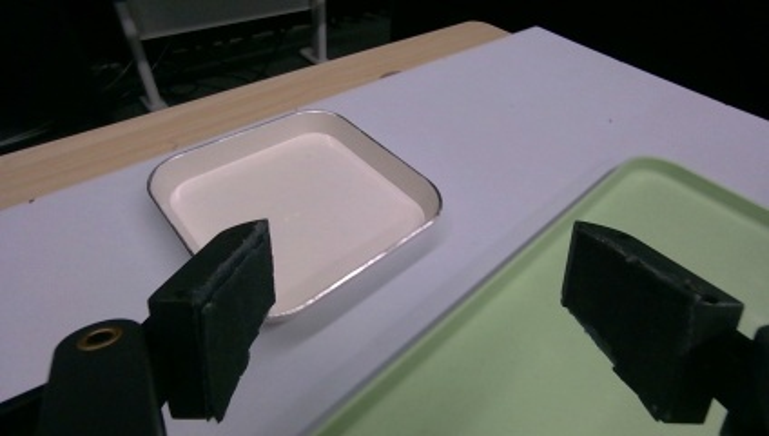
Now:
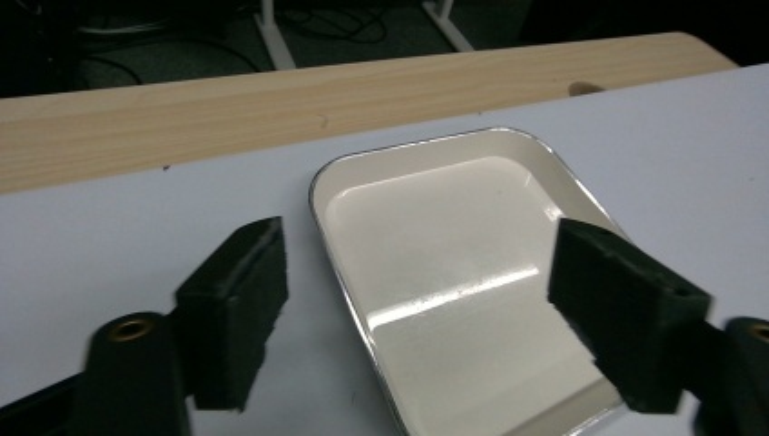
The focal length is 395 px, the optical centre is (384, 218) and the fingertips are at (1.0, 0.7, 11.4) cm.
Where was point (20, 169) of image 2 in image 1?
out of view
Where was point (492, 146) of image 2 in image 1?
[301, 126]
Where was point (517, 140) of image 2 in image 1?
[319, 117]
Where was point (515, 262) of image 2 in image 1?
[332, 206]
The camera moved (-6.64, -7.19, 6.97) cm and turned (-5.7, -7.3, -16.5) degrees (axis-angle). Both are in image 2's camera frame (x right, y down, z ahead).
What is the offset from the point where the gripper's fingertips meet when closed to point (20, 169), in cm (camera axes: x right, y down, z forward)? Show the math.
In image 1: out of view, so can't triangulate
Depth by eye: about 21.4 cm
Right of the camera: about -19.9 cm
Down from the camera: about -2.7 cm
Offset = (right, down, depth) - fingertips = (-19.9, -2.7, 21.4) - (1.0, 0.7, 11.4) = (-20.9, -3.4, 10.0) cm
Between the fingers? no
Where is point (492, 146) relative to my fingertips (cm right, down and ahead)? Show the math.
In image 1: (301, 126)
Lens distortion: small
Without the rotation = (301, 126) rotated by (5.7, 7.3, 16.5) degrees = (386, 72)
Parallax in x = 386 - 492 = -106 px
Pixels from centre = 386 - 384 = 2 px
Depth = (focal length * move right - pixels from centre * move ahead) / parallax = (395 * (-6.64) - 2 * 6.97) / (-106) = (-2622.8 - 13.94) / (-106) = -2636.74 / (-106) = 24.9 cm
Right of the camera = (x - centre x) * depth / focal length = (492 - 384) * 24.9 / 395 = 6.8 cm
Down from the camera = (y - centre y) * depth / focal length = (146 - 218) * 24.9 / 395 = -4.5 cm
Offset = (right, down, depth) - fingertips = (6.8, -4.5, 24.9) - (1.0, 0.7, 11.4) = (5.8, -5.2, 13.5) cm
Between the fingers? no
